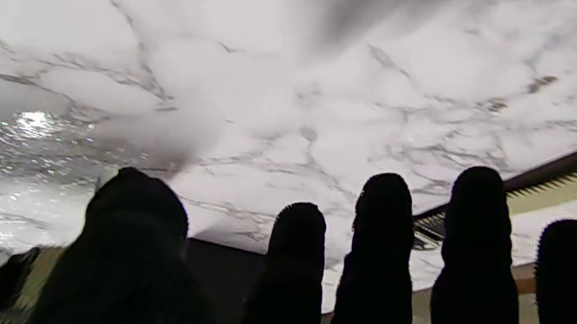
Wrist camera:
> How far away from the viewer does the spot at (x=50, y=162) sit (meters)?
0.293 m
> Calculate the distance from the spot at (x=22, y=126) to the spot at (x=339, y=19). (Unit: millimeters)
182 mm
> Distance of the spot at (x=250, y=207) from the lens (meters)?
0.345 m
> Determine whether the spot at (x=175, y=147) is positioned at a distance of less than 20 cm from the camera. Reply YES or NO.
NO
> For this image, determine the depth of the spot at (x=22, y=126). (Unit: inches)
10.3 in
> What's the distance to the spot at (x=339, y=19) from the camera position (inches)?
7.0 in
